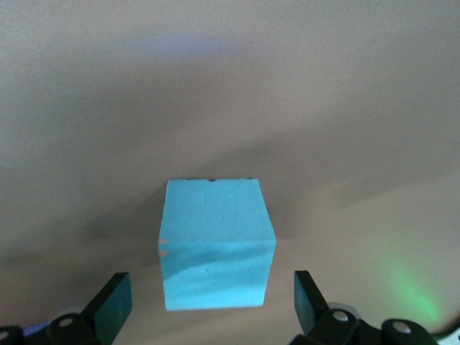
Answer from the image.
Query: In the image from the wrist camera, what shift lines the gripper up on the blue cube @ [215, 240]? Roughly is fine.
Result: Translate 0 cm right and 3 cm up.
